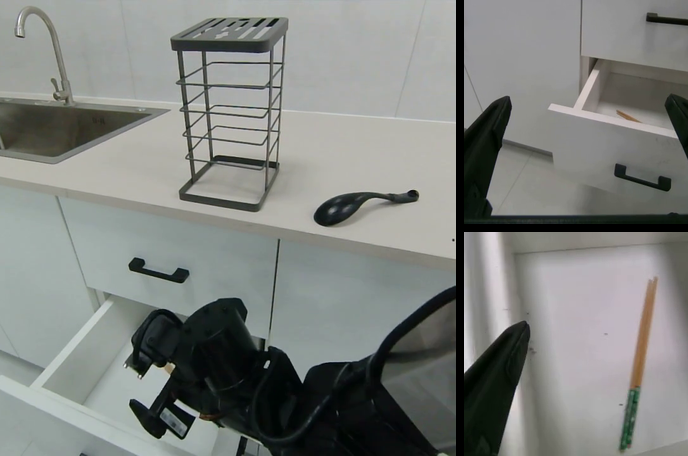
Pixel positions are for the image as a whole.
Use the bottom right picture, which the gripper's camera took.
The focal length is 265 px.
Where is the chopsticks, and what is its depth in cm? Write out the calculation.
Location: (638, 365)
Edges: (624, 450), (652, 279)
Span in pixels = √((652 − 624)² + (450 − 279)²) = 173 px
Real span ≈ 21.7 cm
Distance = focal length × real span ÷ span in pixels = 265 × 21.7 ÷ 173 = 33.2 cm
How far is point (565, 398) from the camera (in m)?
0.31
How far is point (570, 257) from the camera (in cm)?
34.8
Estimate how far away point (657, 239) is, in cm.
36.7
